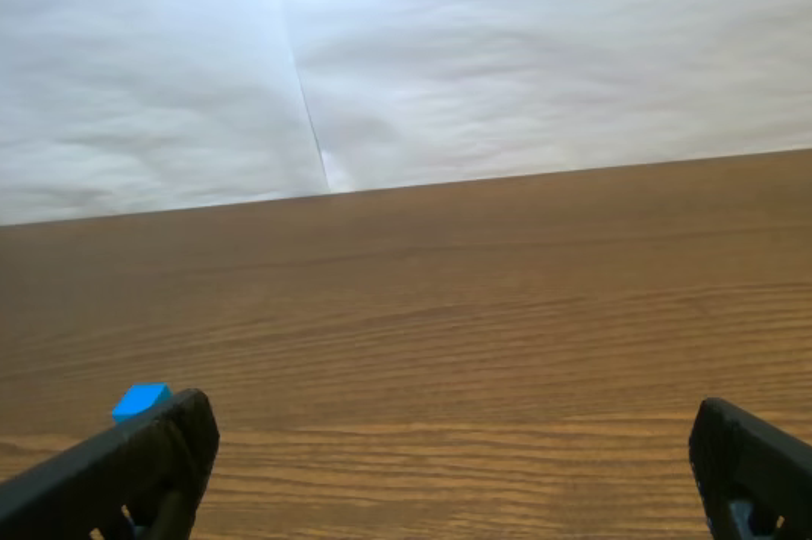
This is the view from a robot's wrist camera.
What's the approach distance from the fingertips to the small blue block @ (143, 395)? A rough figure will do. around 18cm
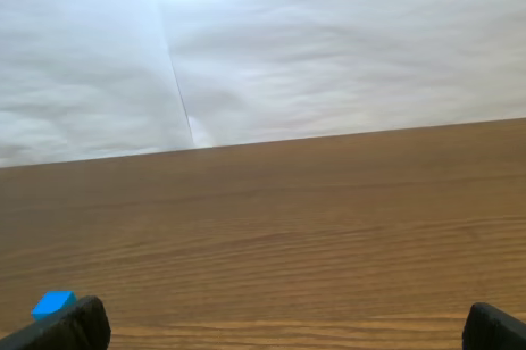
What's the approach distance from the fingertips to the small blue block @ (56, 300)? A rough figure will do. around 18cm
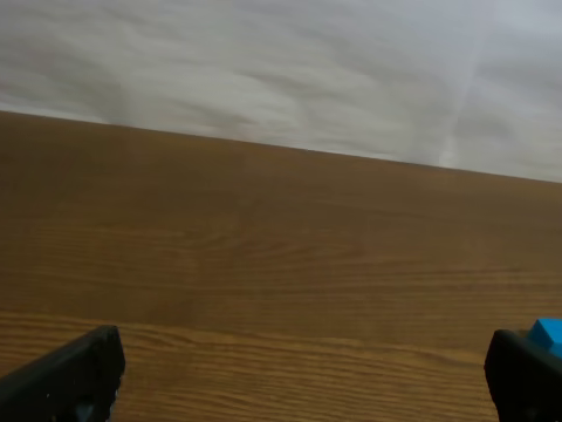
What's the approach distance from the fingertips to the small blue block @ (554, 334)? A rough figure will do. around 18cm
